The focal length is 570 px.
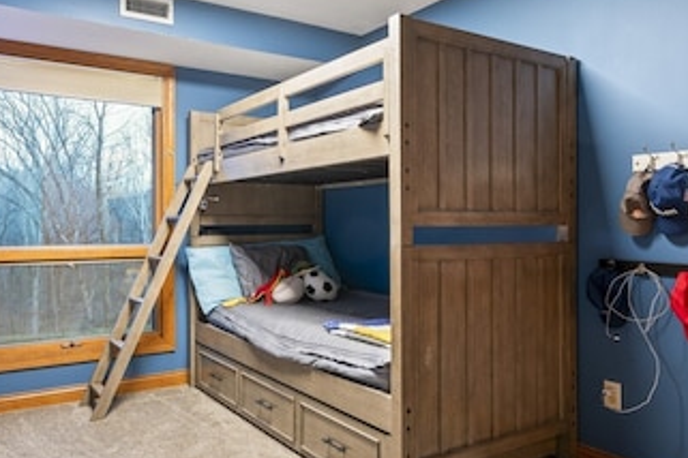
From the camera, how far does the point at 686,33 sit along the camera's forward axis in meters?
2.47

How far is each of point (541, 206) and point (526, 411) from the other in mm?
919

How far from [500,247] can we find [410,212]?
1.79 feet

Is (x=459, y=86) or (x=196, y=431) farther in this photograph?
(x=196, y=431)

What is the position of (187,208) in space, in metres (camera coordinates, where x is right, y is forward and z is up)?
(-0.98, 3.40, 0.13)

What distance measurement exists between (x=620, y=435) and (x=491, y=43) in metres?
1.79

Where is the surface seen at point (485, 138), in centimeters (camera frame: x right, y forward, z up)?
(58, 247, 39)

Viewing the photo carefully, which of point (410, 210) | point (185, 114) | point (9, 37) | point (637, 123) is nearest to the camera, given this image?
point (410, 210)

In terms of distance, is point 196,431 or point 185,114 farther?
point 185,114

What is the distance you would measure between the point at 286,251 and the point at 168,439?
5.10 feet

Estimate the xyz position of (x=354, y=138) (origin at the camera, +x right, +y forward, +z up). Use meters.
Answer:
(0.03, 2.43, 0.39)

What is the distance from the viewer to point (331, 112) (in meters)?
2.60

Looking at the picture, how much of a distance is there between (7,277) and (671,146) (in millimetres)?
3521

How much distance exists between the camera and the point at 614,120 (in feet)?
8.85

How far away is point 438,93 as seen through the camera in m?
2.30

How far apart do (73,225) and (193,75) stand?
132 centimetres

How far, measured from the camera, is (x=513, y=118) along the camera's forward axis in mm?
2575

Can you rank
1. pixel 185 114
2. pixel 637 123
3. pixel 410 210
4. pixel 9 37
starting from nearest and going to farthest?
pixel 410 210 → pixel 637 123 → pixel 9 37 → pixel 185 114

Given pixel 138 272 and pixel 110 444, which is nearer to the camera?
pixel 110 444

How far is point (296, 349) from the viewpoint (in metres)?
2.67

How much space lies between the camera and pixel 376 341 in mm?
2427

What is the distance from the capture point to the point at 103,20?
3020 millimetres

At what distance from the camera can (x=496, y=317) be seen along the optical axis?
253 centimetres
